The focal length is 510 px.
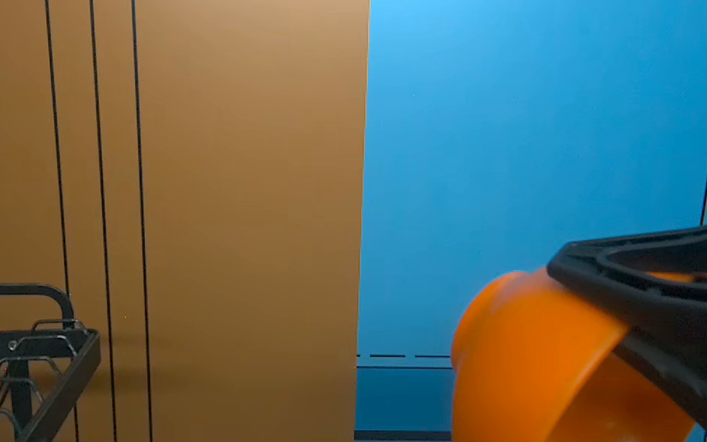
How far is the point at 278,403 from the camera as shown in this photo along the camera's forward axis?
0.511 m

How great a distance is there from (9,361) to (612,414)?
33.7 centimetres

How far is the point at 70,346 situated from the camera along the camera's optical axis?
0.302m

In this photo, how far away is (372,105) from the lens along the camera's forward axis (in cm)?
45.3

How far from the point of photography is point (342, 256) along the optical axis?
0.481m

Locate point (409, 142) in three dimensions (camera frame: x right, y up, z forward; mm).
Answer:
(48, 67, 464)

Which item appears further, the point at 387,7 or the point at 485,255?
the point at 485,255

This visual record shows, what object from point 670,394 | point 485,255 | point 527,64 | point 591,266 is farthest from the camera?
point 485,255

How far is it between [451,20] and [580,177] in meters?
0.182

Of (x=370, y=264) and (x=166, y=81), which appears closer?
(x=166, y=81)

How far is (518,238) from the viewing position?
495mm

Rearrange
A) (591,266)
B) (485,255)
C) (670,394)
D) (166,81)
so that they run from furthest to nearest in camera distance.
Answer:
(485,255)
(166,81)
(591,266)
(670,394)

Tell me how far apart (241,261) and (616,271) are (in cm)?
37.7

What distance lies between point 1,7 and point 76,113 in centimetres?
10.0

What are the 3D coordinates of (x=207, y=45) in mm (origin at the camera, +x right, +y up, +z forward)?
(-128, 143, 427)

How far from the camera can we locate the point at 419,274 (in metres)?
0.494

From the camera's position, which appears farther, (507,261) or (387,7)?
(507,261)

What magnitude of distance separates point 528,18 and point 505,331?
1.209ft

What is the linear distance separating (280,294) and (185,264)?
0.093 metres

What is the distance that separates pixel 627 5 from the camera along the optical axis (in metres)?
0.455

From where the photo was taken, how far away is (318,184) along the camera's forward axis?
1.522ft

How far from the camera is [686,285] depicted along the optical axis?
0.124 meters

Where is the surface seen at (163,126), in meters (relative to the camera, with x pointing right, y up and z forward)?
(-0.172, 0.079, 0.439)
